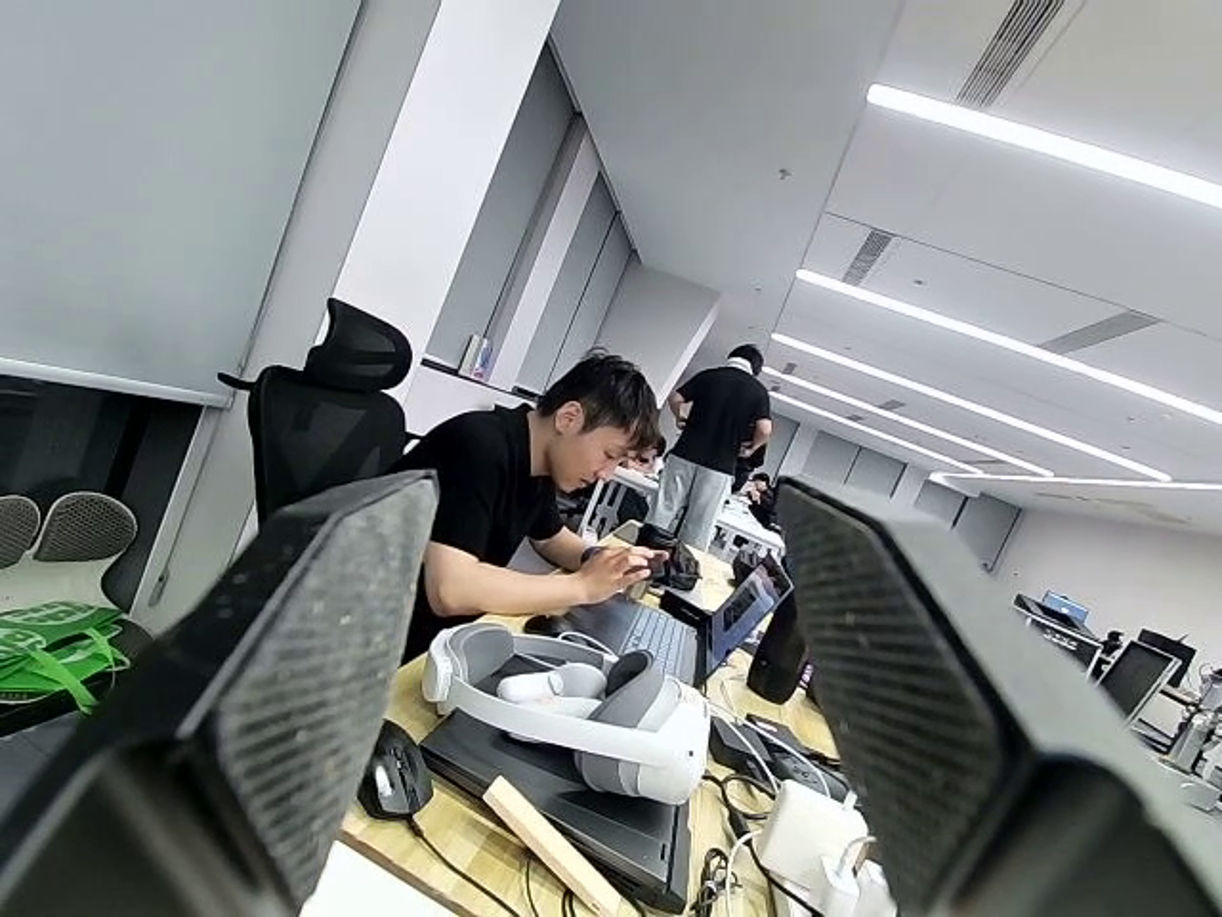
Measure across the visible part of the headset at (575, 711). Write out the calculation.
Physical size ~ 30.1 cm
Endpoints: (422, 682), (707, 737)
Size in pixels = sqrt((707 - 422)**2 + (737 - 682)**2) = 290 px
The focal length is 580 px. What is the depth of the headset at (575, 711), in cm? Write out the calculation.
Depth = focal length * physical size / size in pixels = 580 * 30.1 / 290 = 60.2 cm
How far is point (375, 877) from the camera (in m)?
0.421
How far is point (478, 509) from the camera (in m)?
0.996
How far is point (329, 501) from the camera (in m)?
0.075
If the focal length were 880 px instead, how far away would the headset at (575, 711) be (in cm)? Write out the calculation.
Depth = focal length * physical size / size in pixels = 880 * 30.1 / 290 = 91.3 cm
